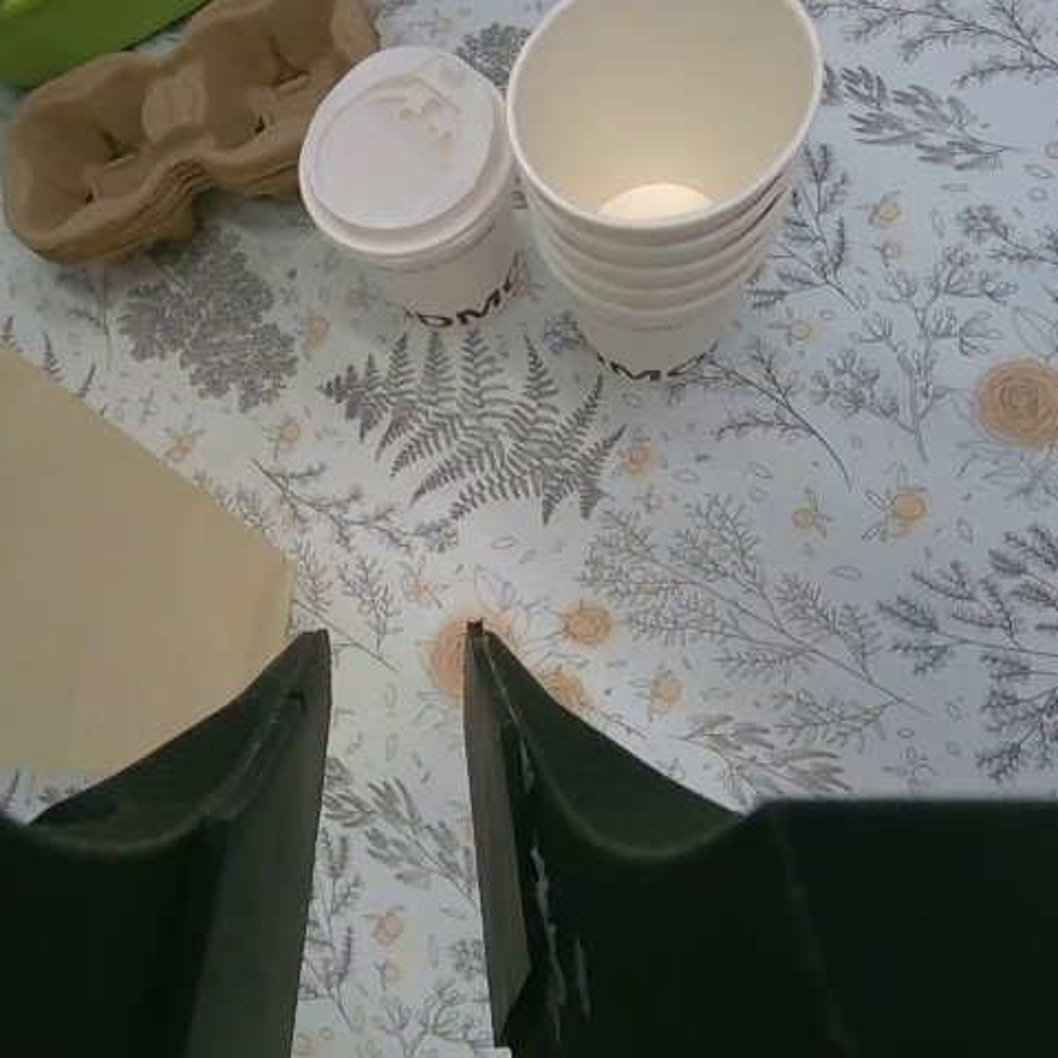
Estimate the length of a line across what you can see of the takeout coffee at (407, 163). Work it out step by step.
Physical span ≈ 10.9 cm
Endpoints: (407, 47), (407, 311)
Apparent span = 311 - 47 = 264 px
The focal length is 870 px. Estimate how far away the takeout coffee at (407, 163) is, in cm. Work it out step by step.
Distance from the camera = focal length × physical span / apparent span = 870 × 10.9 / 264 = 35.9 cm
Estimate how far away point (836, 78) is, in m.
0.42
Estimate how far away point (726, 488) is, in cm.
39.6
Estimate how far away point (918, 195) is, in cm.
39.8
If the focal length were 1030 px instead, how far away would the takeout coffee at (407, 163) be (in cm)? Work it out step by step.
Distance from the camera = focal length × physical span / apparent span = 1030 × 10.9 / 264 = 42.5 cm
